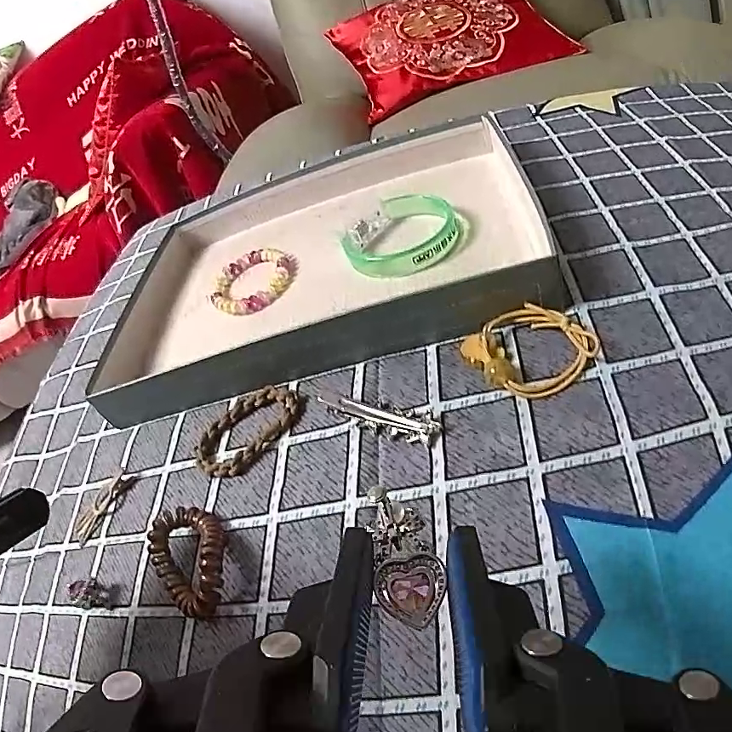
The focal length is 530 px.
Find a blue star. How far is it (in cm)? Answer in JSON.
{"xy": [696, 591], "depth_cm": 15.3}
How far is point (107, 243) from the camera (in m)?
0.941
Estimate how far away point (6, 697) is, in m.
0.208
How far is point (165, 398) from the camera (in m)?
0.289
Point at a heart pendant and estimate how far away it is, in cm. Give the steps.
Position in the image: (412, 583)
Edges: (394, 615), (426, 551)
Size in the image = √((426 − 394)² + (615 − 551)²) = 72 px
True size ≈ 1.8 cm
Depth = focal length × true size ÷ size in the image = 530 × 1.8 ÷ 72 = 13.2 cm
